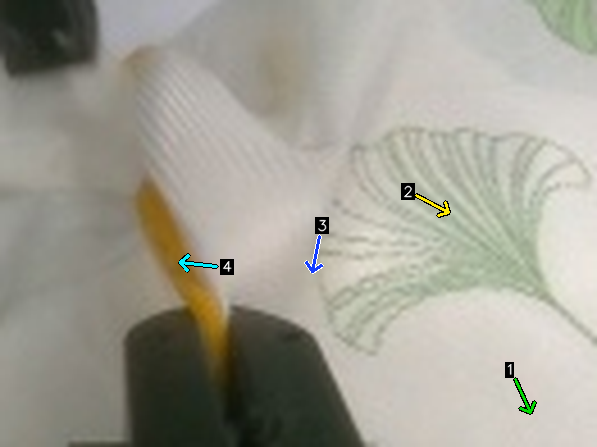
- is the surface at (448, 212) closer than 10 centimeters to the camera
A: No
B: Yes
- A
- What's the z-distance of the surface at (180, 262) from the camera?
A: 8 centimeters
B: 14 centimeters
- B
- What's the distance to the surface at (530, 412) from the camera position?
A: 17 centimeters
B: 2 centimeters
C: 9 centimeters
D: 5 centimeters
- A
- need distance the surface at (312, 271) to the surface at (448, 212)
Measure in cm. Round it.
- 3 centimeters
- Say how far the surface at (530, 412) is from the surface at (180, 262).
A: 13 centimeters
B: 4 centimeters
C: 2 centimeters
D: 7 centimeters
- D
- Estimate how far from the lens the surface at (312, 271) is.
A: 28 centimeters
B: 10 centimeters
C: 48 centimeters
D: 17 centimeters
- D
